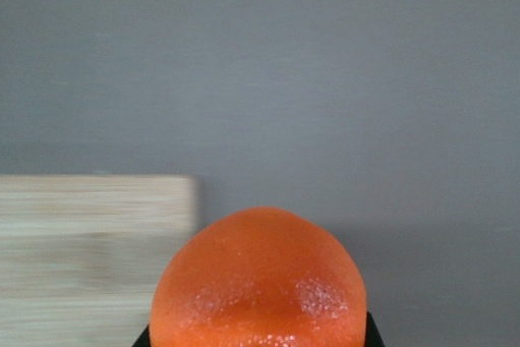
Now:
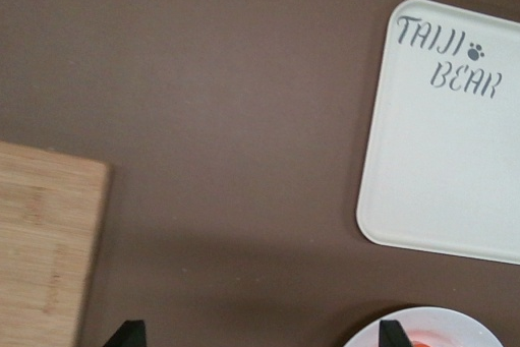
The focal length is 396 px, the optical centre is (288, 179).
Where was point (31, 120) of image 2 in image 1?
[63, 135]
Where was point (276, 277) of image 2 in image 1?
[467, 293]
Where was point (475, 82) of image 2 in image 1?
out of view
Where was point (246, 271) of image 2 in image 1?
[424, 293]
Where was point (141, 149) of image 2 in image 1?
[235, 143]
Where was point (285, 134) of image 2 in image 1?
[439, 78]
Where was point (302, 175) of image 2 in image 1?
[475, 134]
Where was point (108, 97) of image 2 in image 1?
[169, 75]
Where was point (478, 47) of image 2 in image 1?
out of view
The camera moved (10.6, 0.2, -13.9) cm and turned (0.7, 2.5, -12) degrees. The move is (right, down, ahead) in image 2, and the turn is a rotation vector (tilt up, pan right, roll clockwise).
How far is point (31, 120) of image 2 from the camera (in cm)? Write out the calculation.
In image 1: (63, 135)
Lens distortion: small
Without the rotation = (63, 135) rotated by (-0.7, -2.5, 12) degrees = (54, 90)
Disparity in y = 90 − 120 = -30 px
Pixels from centre = 90 − 179 = -89 px
Depth = (focal length × move down − pixels from centre × move ahead) ÷ disparity = (396 × 0.2 − (-89) × (-13.9)) ÷ (-30) = (79.2 − 1237.1) ÷ (-30) = -1157.9 ÷ (-30) = 38.6 cm
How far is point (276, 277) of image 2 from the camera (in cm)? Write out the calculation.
In image 1: (467, 293)
Lens distortion: small
Without the rotation = (467, 293) rotated by (-0.7, -2.5, 12) degrees = (420, 329)
Disparity in x = 420 − 276 = 144 px
Pixels from centre = 420 − 288 = 132 px
Depth = (focal length × move right − pixels from centre × move ahead) ÷ disparity = (396 × 10.6 − 132 × (-13.9)) ÷ 144 = (4197.6 − (-1834.8)) ÷ 144 = 6032.4 ÷ 144 = 41.9 cm
